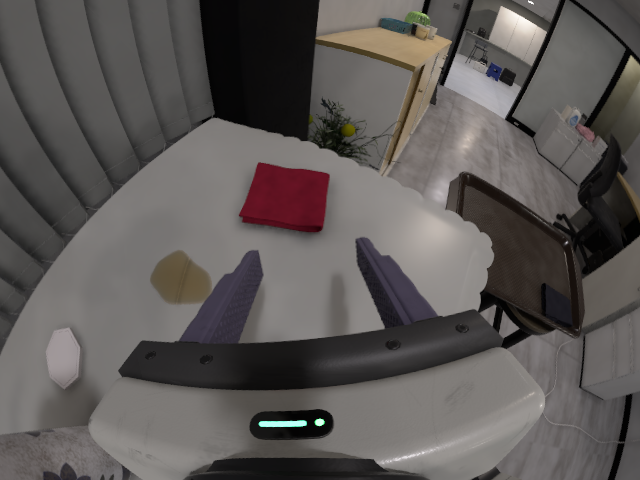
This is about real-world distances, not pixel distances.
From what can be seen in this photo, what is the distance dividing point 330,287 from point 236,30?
48.9 centimetres

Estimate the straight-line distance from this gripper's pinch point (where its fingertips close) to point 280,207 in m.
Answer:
0.14

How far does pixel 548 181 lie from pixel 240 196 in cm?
306.4

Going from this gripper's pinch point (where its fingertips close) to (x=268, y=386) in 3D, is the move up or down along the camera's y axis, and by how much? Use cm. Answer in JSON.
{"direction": "down", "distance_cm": 2.5}

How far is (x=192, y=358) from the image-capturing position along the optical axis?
0.07 meters

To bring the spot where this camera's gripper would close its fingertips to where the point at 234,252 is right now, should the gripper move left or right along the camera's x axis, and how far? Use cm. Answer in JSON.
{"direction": "left", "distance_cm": 9.9}

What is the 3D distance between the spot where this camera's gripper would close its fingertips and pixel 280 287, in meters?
0.09

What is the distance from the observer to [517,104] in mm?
2245

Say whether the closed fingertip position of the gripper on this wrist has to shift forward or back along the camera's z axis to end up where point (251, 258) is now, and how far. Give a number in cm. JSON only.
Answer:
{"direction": "back", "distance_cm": 2.3}

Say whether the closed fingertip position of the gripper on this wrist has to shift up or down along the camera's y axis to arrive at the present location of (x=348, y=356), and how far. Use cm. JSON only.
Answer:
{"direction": "down", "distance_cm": 1.9}

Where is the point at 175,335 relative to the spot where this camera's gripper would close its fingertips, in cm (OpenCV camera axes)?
(-15.6, 9.5, 3.0)

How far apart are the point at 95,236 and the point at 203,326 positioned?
36.7 centimetres

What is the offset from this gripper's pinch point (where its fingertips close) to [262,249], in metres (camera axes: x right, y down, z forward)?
(-0.063, -0.003, 0.101)

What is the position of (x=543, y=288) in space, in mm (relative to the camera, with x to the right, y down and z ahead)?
(481, 104, 376)

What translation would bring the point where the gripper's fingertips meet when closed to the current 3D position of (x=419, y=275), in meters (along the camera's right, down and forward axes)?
(0.141, 0.032, 0.101)

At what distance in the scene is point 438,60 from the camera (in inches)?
49.95

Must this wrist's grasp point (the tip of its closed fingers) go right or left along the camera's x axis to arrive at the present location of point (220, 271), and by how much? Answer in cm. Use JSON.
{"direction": "left", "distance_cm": 11.2}

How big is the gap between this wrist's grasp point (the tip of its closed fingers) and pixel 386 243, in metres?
0.16

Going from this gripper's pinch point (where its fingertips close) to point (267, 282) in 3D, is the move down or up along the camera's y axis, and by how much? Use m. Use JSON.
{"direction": "down", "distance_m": 0.035}

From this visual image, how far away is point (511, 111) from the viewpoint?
2371 mm
